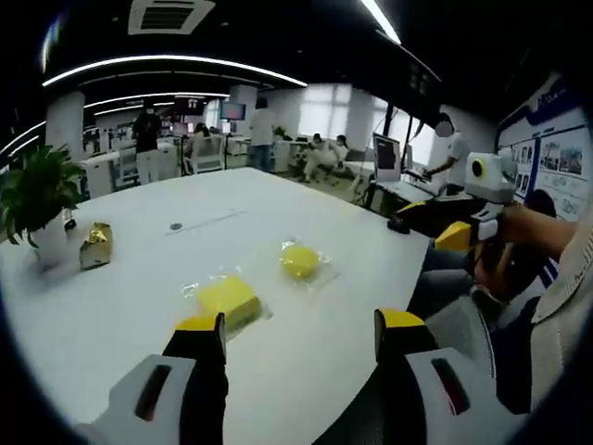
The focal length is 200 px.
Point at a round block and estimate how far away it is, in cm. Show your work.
Pixel: (300, 260)
Endpoints: (282, 258), (318, 267)
Span in the image = √((318 − 282)² + (267 − 258)²) = 37 px
True span ≈ 8.0 cm
Distance from the camera = focal length × true span ÷ span in the image = 200 × 8.0 ÷ 37 = 43.2 cm
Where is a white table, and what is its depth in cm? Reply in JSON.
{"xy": [138, 278], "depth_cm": 30.3}
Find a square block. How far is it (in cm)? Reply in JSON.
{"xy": [226, 298], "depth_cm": 28.3}
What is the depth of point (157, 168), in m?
2.251
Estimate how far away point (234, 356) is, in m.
0.228
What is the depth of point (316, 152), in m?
3.904
